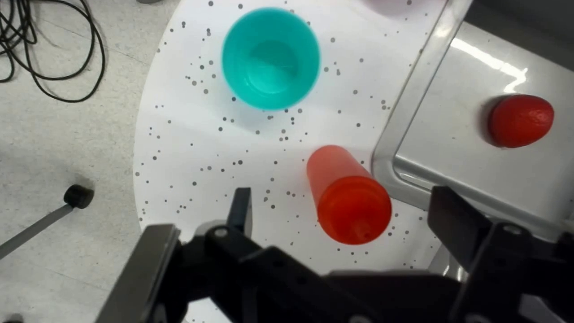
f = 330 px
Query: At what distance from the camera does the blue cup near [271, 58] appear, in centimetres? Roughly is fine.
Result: 22 centimetres
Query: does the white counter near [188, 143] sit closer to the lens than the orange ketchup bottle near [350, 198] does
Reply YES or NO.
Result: NO
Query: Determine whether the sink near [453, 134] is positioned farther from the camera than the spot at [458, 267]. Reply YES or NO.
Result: YES
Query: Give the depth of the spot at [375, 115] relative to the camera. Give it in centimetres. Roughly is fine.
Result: 23 centimetres
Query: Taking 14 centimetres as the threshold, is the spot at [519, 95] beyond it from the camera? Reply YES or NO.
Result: YES
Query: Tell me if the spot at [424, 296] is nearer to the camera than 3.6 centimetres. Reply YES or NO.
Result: NO
